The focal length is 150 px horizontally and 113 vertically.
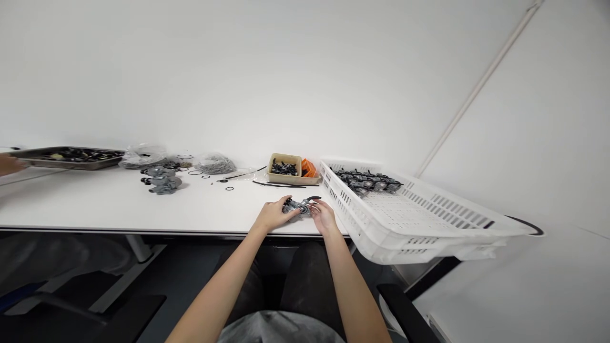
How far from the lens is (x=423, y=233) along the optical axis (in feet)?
0.959

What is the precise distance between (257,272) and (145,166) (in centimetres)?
70.7

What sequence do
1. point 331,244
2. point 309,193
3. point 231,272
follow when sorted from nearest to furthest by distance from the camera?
point 231,272, point 331,244, point 309,193

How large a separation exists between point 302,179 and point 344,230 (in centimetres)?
32.4

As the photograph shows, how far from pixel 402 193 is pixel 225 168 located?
881 millimetres

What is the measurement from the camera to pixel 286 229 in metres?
0.401

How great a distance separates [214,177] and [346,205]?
556 millimetres

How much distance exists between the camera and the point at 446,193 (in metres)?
0.563

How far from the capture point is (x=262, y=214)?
1.289 feet

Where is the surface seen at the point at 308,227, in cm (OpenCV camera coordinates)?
(1.2, 21.4, 41.8)

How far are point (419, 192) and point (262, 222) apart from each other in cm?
67.7

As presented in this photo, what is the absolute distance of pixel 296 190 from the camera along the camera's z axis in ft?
2.094

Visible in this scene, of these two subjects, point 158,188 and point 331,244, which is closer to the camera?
point 331,244

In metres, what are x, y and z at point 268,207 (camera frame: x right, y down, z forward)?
(-0.098, 0.132, 0.404)

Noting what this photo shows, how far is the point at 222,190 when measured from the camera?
55.5 centimetres

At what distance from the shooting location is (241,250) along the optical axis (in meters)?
0.307

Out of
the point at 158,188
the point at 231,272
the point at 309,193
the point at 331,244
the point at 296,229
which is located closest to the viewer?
the point at 231,272

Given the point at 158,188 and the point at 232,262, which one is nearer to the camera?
the point at 232,262

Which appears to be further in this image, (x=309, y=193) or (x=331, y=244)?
(x=309, y=193)

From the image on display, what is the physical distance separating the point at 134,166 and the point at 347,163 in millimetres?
966

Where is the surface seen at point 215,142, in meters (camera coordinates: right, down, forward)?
(-0.542, -0.231, 0.907)

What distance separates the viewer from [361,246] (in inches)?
14.48

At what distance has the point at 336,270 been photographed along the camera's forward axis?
0.317 m
